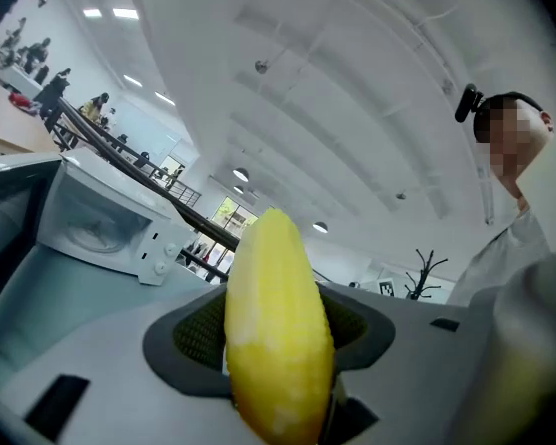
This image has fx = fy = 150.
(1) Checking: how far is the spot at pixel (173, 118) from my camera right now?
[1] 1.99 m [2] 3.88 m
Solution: [2]
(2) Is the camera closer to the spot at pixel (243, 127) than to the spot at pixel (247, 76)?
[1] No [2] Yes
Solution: [1]
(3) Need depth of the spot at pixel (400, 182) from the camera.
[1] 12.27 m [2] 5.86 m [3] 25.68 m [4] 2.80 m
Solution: [4]
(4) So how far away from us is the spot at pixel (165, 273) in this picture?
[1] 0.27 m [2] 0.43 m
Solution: [2]
